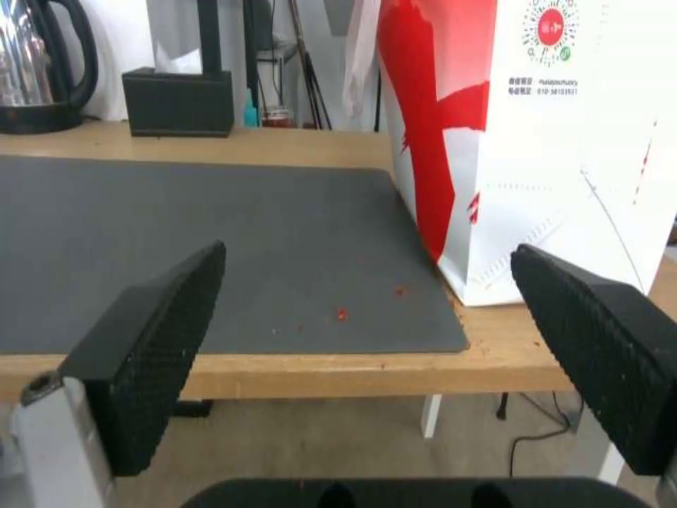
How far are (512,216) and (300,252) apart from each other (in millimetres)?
220

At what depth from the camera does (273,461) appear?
1103mm

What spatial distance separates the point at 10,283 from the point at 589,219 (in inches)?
21.28

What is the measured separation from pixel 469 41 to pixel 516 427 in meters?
1.356

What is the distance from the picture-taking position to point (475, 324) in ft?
0.983

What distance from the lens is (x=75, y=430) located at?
0.205 feet

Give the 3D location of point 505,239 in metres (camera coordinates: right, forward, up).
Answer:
(0.141, 0.291, 0.008)

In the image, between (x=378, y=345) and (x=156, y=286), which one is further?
(x=378, y=345)

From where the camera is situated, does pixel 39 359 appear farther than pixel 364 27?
No

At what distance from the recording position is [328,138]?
79.9cm

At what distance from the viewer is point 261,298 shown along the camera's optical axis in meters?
0.325

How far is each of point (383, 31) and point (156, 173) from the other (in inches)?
16.91

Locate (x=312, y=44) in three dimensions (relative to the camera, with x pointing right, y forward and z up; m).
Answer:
(-0.225, 2.644, 1.210)

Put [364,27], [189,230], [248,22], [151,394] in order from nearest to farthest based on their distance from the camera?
1. [151,394]
2. [364,27]
3. [189,230]
4. [248,22]

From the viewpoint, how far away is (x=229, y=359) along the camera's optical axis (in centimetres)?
25.8

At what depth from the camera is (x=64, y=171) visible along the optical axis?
1.775 ft

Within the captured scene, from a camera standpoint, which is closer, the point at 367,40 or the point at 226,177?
the point at 367,40

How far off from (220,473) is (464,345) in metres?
1.022

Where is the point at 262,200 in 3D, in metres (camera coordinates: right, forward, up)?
(-0.115, 0.499, 0.056)

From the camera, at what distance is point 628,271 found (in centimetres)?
29.7

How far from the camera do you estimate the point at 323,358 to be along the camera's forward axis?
0.264 m

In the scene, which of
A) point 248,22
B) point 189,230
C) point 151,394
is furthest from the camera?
point 248,22

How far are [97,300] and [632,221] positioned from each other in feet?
1.594
